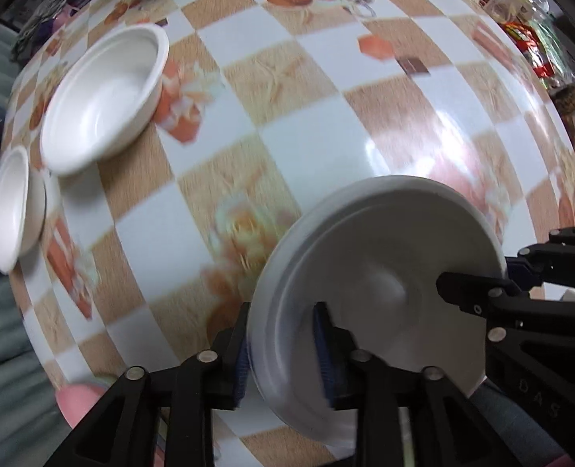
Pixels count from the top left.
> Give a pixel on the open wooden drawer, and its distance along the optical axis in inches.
I don't see any open wooden drawer in this image.
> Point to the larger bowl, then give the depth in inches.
<102, 100>, 6 in
